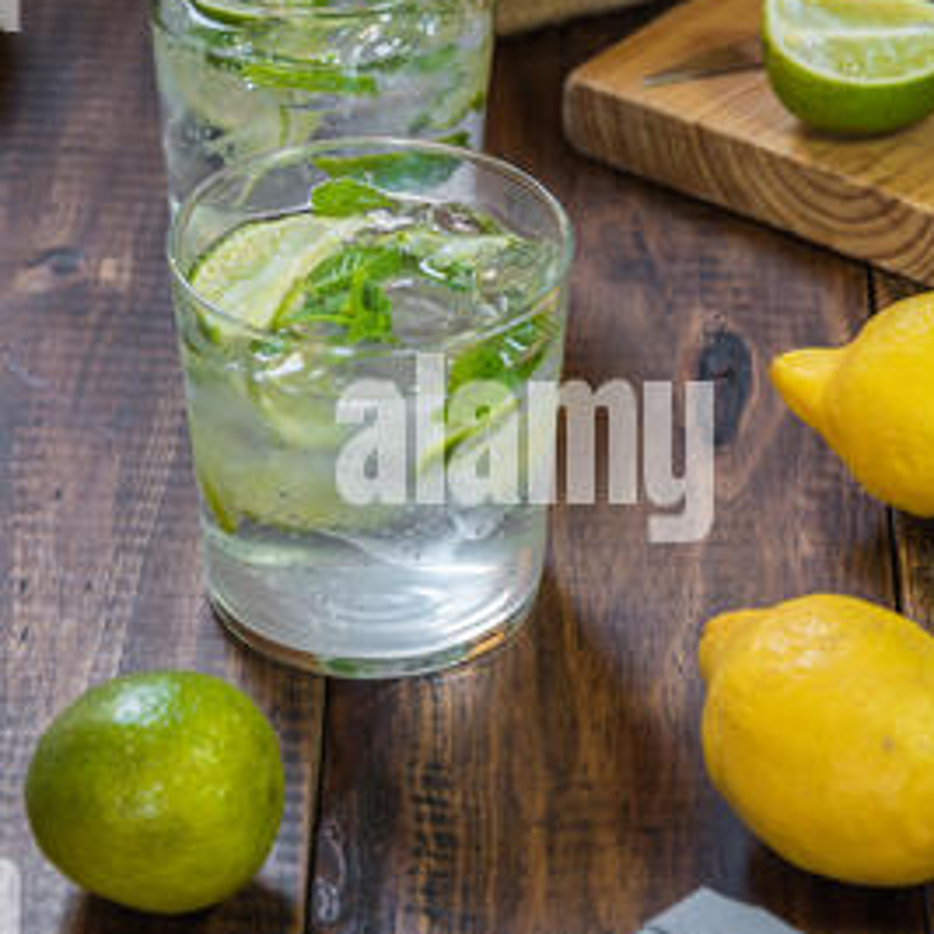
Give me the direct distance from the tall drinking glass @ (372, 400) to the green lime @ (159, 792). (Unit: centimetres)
9.2 centimetres

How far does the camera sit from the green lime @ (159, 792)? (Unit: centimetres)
65.8 centimetres

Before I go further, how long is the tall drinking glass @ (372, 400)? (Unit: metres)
0.113 metres

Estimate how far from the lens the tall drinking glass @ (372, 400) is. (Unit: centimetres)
68.7 centimetres

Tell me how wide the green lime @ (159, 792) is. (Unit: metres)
0.050 metres

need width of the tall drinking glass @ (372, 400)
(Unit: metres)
0.077 metres

